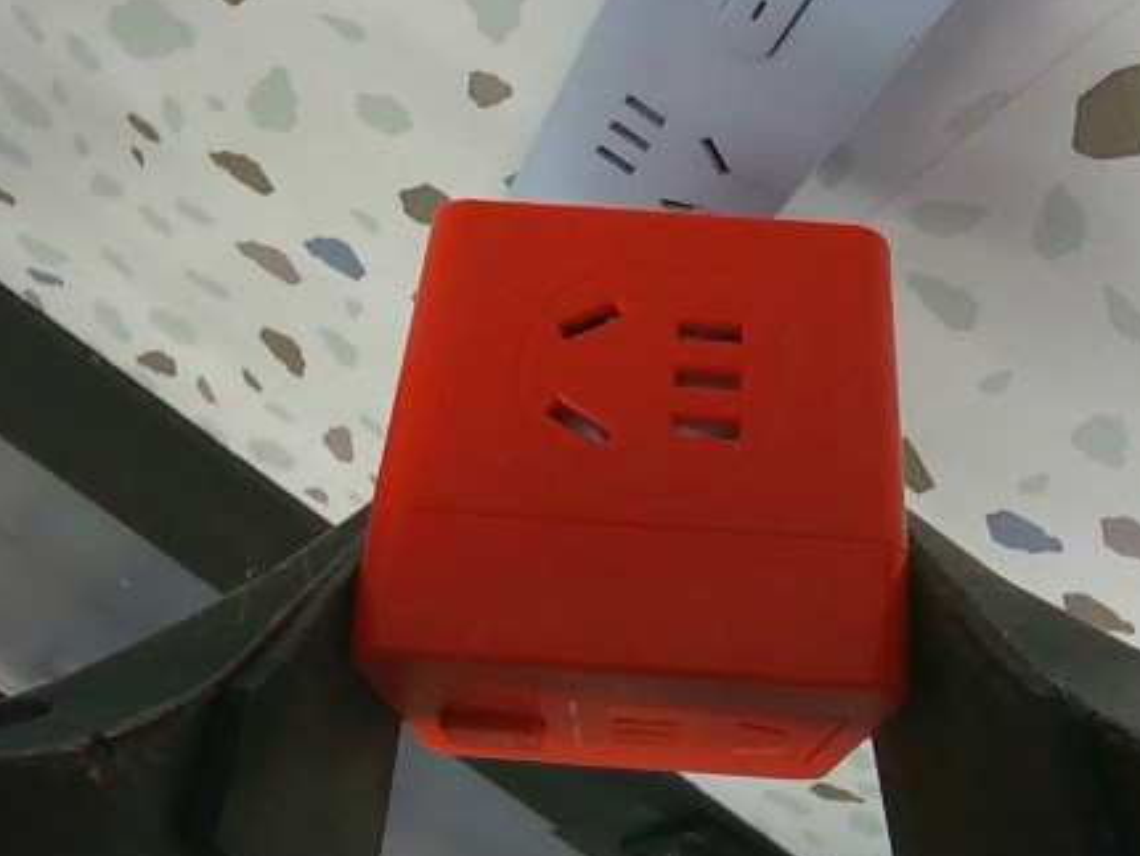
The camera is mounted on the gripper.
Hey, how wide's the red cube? ~5.7 cm.
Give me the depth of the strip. ~15.8 cm.
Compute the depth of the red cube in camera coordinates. ~11.4 cm.
